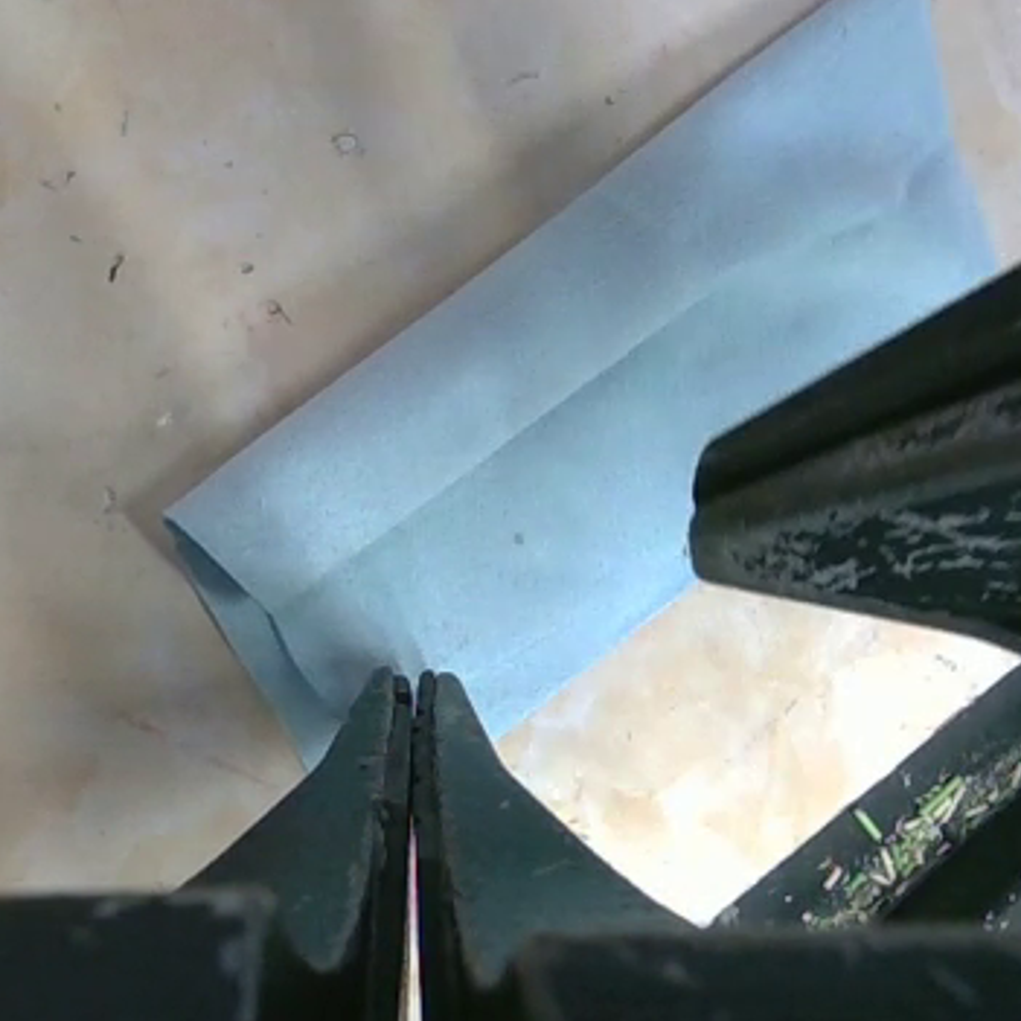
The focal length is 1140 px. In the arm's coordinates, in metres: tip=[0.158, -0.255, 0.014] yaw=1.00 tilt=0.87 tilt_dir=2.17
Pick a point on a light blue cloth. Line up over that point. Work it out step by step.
Light blue cloth: pixel (475, 504)
Spot straight below the gripper: (401, 695)
Offset right in the image ≈ 0.010 m
Offset up in the image ≈ 0.025 m
Image right, in the arm's axes = (cos(yaw), sin(yaw)) = (cos(1.00), sin(1.00)) = (0.540, 0.841)
Image up, in the arm's axes = (-sin(yaw), cos(yaw)) = (-0.841, 0.540)
Move = offset right × image right + offset up × image up = 0.010 × (0.540, 0.841) + 0.025 × (-0.841, 0.540) = (-0.016, 0.022) m
New position = tip + move = (0.158, -0.255) + (-0.016, 0.022) = (0.142, -0.233) m
Length of the move = √((-0.016)² + 0.022²) = 0.027 m
Lined up before moving (within 0.02 m)? 0.027 ≥ 0.02, so no
